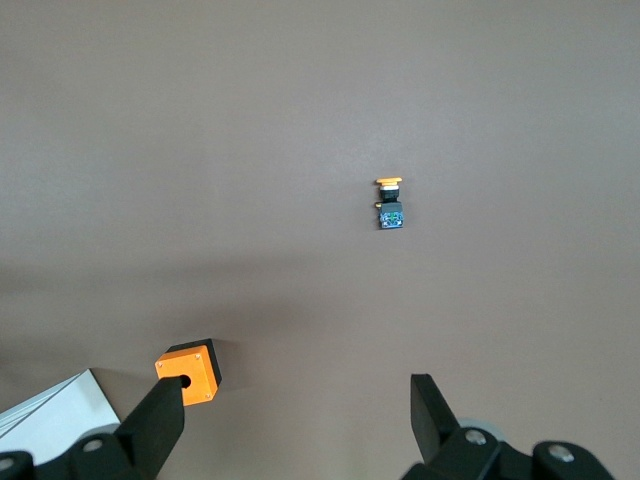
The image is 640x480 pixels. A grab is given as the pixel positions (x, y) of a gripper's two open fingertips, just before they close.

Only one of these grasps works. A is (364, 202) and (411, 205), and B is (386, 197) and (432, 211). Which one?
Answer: A

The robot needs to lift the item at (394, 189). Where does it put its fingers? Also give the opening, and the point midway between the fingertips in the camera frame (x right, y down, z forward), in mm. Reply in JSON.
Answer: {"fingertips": [[369, 205], [405, 202]], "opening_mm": 56, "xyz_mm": [102, -59, 611]}

